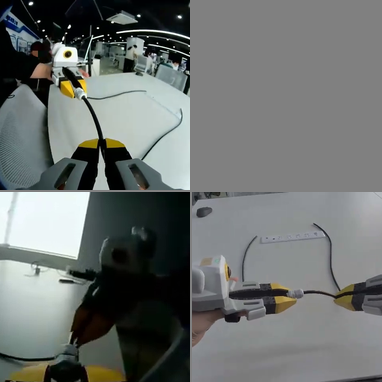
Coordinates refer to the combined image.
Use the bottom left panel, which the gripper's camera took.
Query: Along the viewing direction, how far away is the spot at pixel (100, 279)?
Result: ~0.29 m.
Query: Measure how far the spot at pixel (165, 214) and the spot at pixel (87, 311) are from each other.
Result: ~2.44 m.
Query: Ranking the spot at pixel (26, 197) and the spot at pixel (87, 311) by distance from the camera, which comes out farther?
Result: The spot at pixel (26, 197).
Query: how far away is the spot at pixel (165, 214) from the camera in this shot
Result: ~2.18 m.
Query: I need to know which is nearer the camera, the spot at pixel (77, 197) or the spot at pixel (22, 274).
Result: The spot at pixel (22, 274).
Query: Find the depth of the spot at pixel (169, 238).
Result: ~2.23 m.
